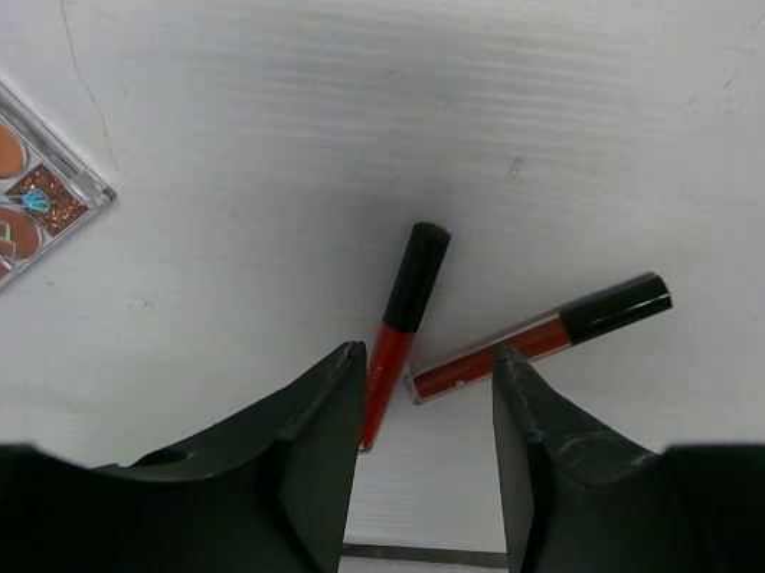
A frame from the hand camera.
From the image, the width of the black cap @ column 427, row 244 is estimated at 0.013 metres.
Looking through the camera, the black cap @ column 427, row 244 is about 0.189 metres away.
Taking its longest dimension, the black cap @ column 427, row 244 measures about 0.041 metres.
